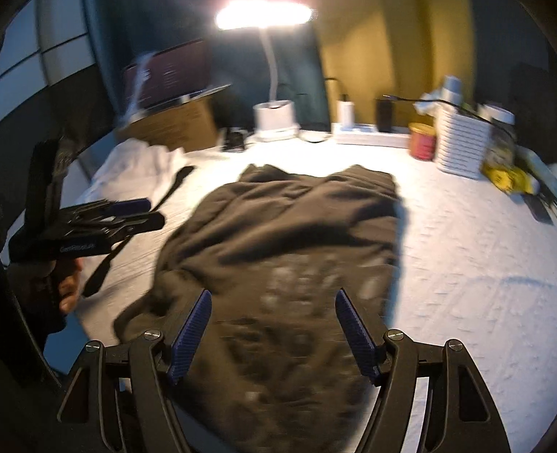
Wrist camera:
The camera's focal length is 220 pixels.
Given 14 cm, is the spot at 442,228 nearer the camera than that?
nope
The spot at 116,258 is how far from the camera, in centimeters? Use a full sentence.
The z-distance from the camera to the spot at 116,258 is 28.3 cm.
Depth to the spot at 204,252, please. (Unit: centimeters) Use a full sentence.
The spot at 204,252 lies at roughly 24.1 cm from the camera.
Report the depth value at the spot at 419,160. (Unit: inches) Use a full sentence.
Measured from the camera, the spot at 419,160 is 14.1 in away.
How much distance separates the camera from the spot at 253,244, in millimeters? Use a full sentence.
The depth of the spot at 253,244 is 240 mm.
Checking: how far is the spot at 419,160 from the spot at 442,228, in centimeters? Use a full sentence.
The direct distance between the spot at 419,160 and the spot at 442,228 works out to 19.0 cm.
